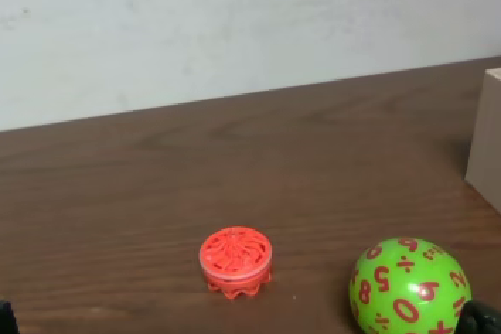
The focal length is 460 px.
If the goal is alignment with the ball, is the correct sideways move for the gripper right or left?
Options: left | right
right
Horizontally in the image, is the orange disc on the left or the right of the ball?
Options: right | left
left
